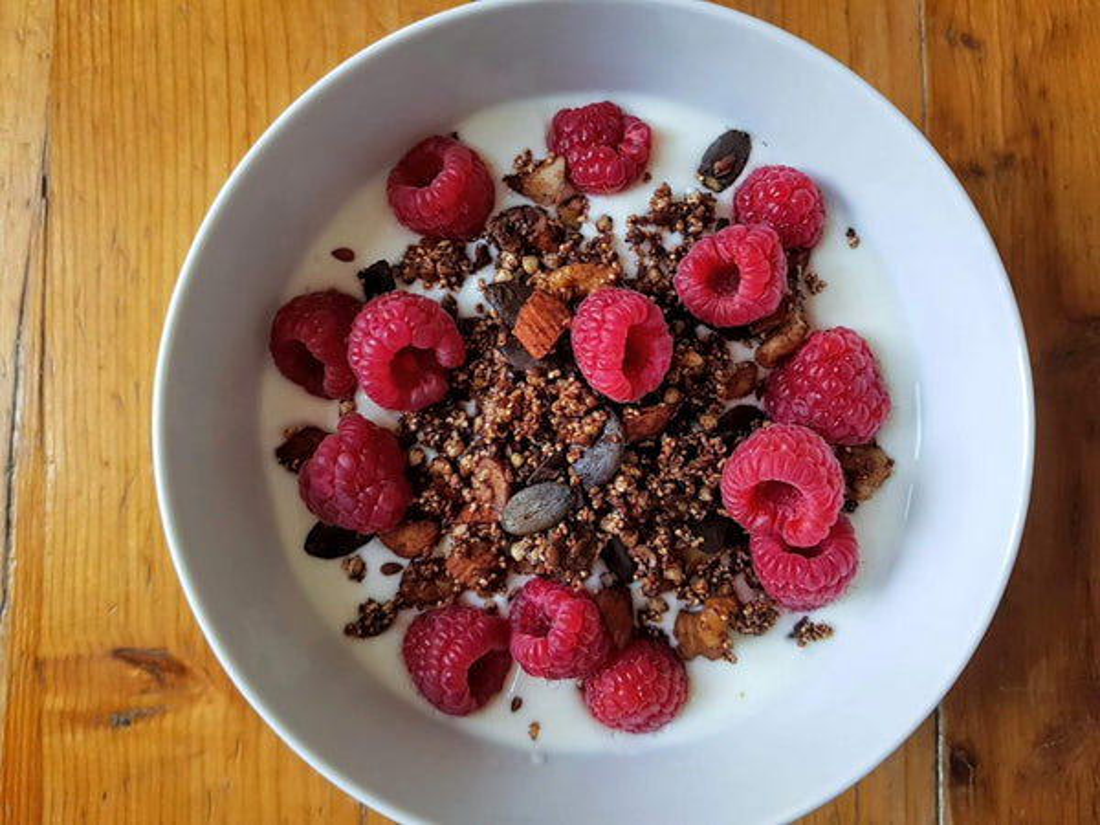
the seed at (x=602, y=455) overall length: 0.5 inches
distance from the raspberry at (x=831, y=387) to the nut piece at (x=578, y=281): 1.9 inches
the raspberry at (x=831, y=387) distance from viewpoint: 10.2 inches
